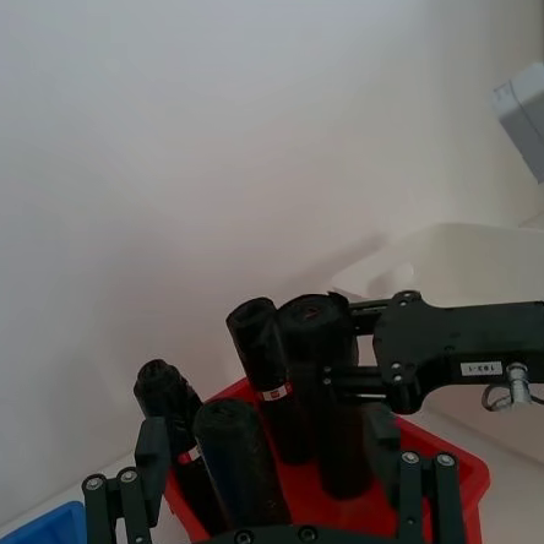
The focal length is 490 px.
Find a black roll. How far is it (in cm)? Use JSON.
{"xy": [228, 430], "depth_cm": 27.5}
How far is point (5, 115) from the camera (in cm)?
43.0
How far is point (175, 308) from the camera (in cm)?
54.1
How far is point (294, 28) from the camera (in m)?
0.548
